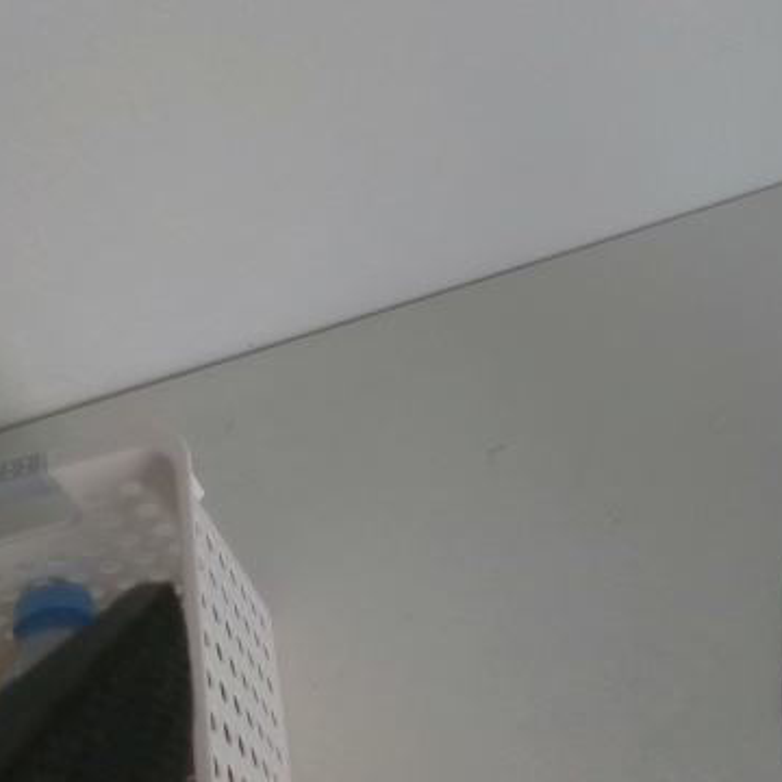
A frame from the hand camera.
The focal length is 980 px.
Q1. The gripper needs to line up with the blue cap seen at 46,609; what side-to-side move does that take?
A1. 18.2 cm left

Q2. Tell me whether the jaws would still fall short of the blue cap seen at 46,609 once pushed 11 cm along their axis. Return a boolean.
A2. true

